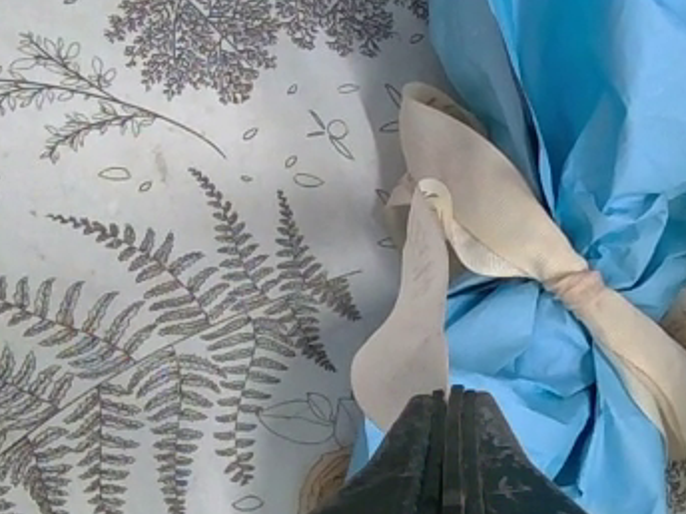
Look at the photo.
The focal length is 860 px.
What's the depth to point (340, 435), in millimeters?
Approximately 282 mm.
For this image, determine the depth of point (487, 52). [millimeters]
Approximately 252 mm.
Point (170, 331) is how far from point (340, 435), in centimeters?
Approximately 6.3 cm.
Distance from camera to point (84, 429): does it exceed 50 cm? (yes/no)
No.
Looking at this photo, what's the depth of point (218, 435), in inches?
Point (218, 435) sits about 10.7 in away.
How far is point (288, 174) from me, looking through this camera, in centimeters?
Looks like 28.8 cm.
